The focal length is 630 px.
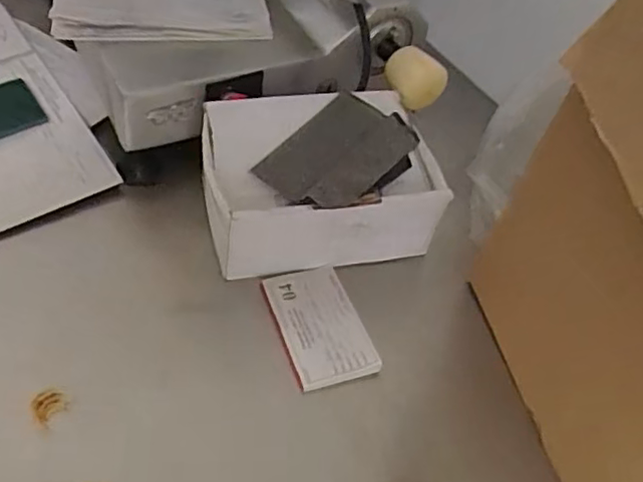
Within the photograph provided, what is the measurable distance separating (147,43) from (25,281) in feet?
0.848

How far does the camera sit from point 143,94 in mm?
577

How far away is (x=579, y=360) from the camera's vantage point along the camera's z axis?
53.2cm

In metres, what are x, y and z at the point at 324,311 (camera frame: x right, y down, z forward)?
(0.002, 0.062, 0.551)

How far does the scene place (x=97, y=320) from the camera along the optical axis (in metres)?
0.536

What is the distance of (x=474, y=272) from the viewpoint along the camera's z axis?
0.591 meters

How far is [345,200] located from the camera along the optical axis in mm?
522

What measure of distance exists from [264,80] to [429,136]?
21.7cm

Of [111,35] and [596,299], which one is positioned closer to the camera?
[596,299]

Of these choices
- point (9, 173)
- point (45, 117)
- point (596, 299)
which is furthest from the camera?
point (45, 117)

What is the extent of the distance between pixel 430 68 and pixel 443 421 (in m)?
0.318

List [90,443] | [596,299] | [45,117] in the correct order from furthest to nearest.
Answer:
[45,117] → [596,299] → [90,443]

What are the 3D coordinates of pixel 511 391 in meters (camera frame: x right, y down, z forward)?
(0.160, 0.128, 0.543)

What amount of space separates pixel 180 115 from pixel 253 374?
0.256 m

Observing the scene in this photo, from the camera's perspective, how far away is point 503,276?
1.854 feet

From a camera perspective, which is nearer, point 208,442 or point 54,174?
point 208,442

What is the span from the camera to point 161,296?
55.8 cm

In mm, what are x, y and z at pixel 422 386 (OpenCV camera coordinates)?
(87, 125, 546)

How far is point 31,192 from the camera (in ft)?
1.877

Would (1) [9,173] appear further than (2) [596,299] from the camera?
Yes

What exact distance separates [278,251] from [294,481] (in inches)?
7.52

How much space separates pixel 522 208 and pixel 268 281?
22.7 cm

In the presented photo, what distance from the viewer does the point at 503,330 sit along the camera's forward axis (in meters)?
0.568
